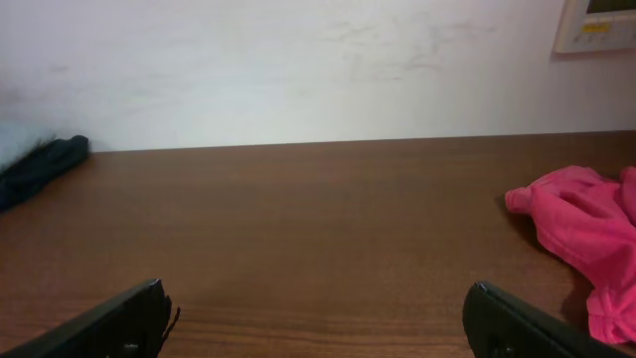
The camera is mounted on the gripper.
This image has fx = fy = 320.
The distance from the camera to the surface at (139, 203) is 0.480 metres.
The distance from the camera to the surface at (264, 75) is 0.578 metres.
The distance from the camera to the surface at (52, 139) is 0.597 metres.
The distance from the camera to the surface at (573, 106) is 0.560 metres.
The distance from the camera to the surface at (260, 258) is 0.356 metres.
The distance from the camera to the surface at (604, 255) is 0.287 metres.
